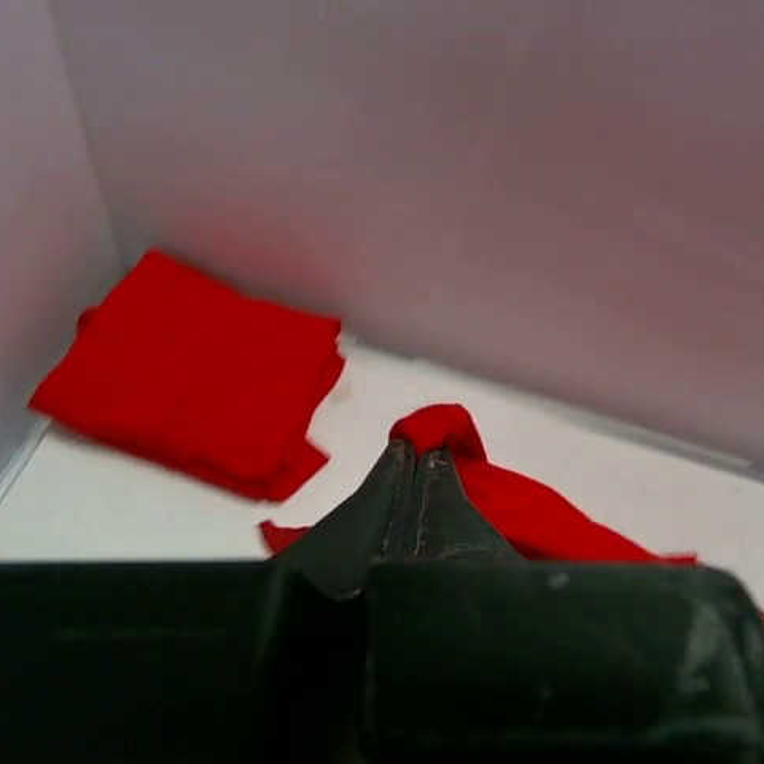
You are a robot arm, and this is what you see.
* **the red fabric at x=198, y=378 span across (cm):** 25.2
* **camera depth of the red fabric at x=198, y=378 (cm):** 65.5
